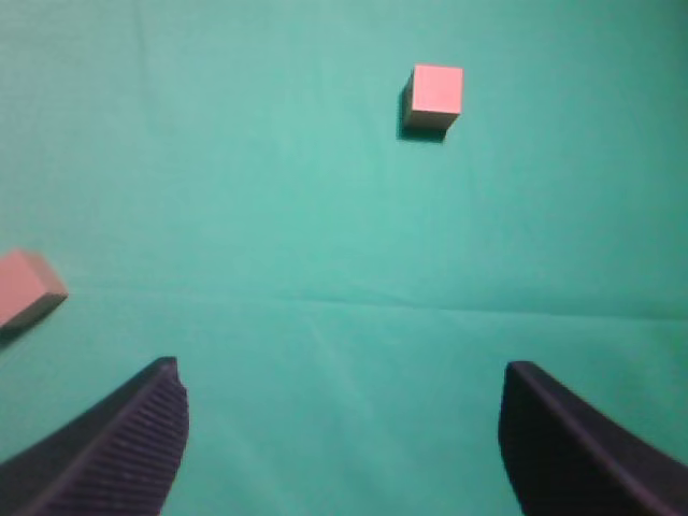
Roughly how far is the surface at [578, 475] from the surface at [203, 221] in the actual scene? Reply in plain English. Just about 0.285 meters.
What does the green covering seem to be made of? It seems to be made of fabric.
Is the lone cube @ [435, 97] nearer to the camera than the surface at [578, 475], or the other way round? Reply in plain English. The surface at [578, 475] is the nearer one.
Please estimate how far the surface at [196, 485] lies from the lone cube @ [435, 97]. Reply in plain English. roughly 0.273 meters
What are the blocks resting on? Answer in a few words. A creased green cloth
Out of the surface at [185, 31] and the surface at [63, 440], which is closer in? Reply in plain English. Going with the surface at [63, 440].
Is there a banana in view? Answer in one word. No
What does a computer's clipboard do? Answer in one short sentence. It temporarily holds copied or cut data so it can be pasted elsewhere.
